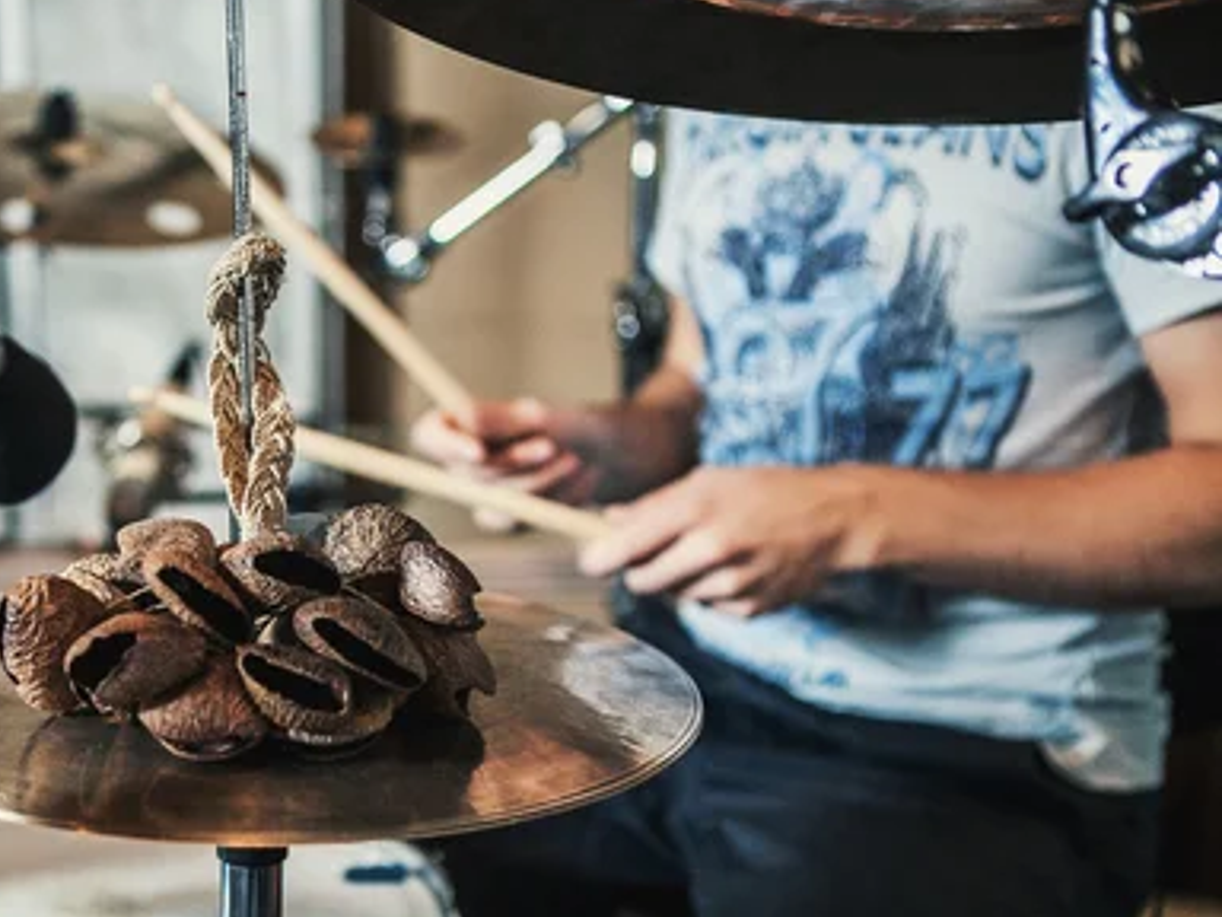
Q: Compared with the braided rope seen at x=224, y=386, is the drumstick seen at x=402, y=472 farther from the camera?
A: Yes
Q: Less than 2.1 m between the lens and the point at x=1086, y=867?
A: Yes
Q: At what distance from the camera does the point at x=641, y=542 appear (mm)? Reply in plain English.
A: From where the picture was taken, the point at x=641, y=542 is about 1217 mm away.
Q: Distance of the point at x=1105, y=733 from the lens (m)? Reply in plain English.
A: Measured from the camera, the point at x=1105, y=733 is 1.348 m away.
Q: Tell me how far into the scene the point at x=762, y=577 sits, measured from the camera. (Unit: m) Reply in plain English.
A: From where the picture was taken, the point at x=762, y=577 is about 1.222 m away.
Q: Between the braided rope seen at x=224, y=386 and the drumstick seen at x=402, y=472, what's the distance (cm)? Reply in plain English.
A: The distance separating the braided rope seen at x=224, y=386 and the drumstick seen at x=402, y=472 is roughly 25.9 cm.
